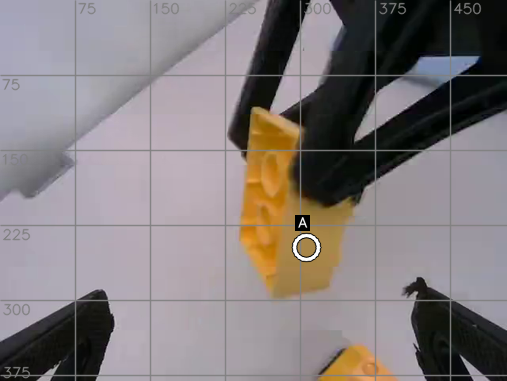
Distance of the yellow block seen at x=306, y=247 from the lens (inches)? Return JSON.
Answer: {"value_in": 3.3}
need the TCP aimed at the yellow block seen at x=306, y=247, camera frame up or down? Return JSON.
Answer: {"value": "up"}
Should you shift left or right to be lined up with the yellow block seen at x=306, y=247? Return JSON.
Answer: {"value": "right"}
